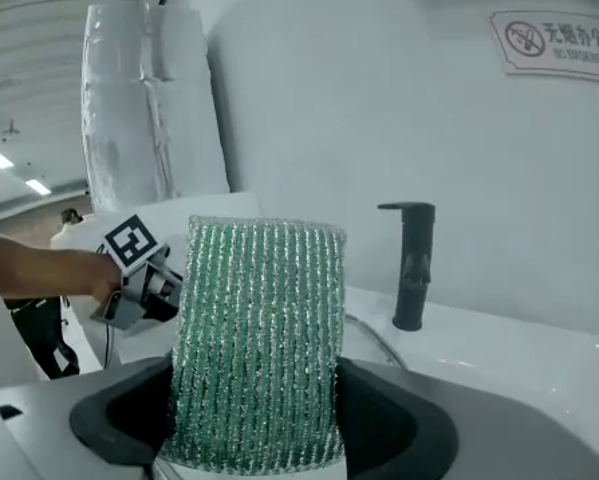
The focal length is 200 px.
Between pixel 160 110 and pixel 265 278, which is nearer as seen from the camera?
pixel 265 278

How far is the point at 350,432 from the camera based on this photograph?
6.0 cm

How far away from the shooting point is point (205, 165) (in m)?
0.50

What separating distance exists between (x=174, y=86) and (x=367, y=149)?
0.52m

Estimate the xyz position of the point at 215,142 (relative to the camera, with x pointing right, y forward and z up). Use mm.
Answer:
(-229, 520, 285)

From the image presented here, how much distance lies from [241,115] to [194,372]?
2.140 feet

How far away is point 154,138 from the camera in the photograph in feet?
1.28

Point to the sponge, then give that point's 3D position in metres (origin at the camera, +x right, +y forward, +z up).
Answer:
(257, 339), at (-0.015, 0.071, -0.039)

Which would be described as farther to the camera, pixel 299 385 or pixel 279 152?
pixel 279 152

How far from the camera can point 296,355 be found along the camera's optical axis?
0.236 ft

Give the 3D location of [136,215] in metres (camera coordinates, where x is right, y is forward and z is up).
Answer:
(-0.206, 0.205, 0.037)

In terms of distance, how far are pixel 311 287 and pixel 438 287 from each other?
35.4 cm

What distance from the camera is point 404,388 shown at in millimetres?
51

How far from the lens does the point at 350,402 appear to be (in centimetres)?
6.4

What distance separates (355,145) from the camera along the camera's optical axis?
392 millimetres

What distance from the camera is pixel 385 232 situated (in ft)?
1.28

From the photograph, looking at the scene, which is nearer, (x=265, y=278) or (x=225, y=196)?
(x=265, y=278)

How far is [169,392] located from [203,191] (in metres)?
0.53
